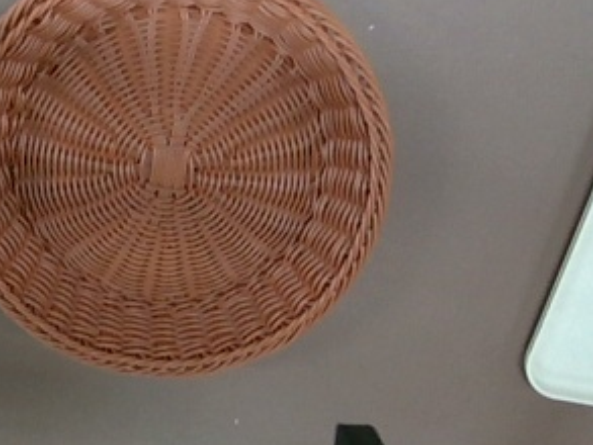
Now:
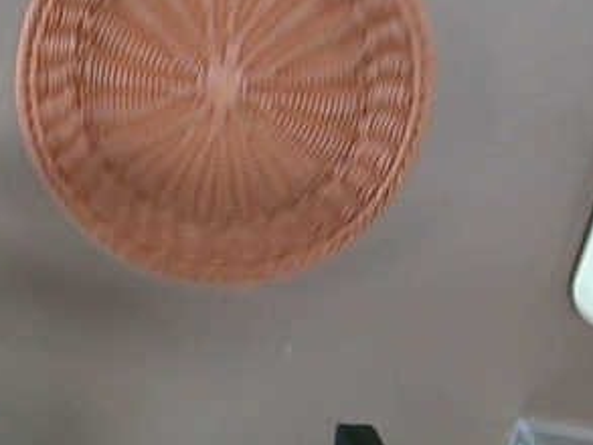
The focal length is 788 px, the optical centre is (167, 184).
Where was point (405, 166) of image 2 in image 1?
[361, 258]
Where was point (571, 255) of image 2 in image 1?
[525, 329]
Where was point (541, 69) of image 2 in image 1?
[503, 148]
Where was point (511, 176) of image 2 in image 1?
[467, 254]
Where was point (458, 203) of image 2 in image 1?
[413, 280]
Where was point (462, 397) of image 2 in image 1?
out of view
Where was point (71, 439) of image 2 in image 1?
out of view
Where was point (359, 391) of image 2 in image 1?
out of view
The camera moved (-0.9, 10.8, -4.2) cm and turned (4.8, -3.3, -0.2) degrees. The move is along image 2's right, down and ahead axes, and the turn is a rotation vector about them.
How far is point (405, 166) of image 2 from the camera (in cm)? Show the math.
In image 1: (361, 258)
Lens distortion: small
Without the rotation = (361, 258) rotated by (-4.8, 3.3, 0.2) degrees = (412, 328)
Parallax in y = 328 - 166 = 162 px
Pixels from centre = 328 - 184 = 144 px
Depth = (focal length × move down - pixels from centre × move ahead) / parallax = (788 × 10.8 - 144 × (-4.2)) / 162 = (8510.4 - (-604.8)) / 162 = 9115.2 / 162 = 56.3 cm
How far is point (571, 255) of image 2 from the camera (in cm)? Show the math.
In image 1: (525, 329)
Lens distortion: small
Without the rotation = (525, 329) rotated by (-4.8, 3.3, 0.2) degrees = (588, 405)
Parallax in y = 405 - 255 = 150 px
Pixels from centre = 405 - 184 = 221 px
Depth = (focal length × move down - pixels from centre × move ahead) / parallax = (788 × 10.8 - 221 × (-4.2)) / 150 = (8510.4 - (-928.2)) / 150 = 9438.6 / 150 = 62.9 cm
